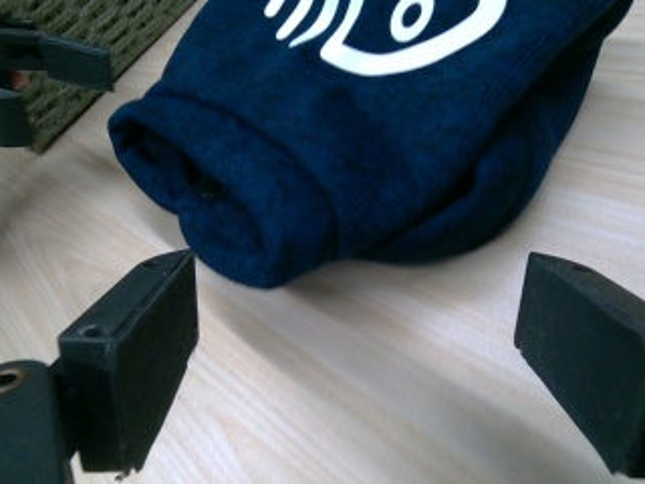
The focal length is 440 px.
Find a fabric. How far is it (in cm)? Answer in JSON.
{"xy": [345, 128], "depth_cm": 15.8}
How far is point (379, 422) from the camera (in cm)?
14.5
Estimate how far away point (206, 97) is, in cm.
20.2
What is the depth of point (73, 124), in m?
0.362
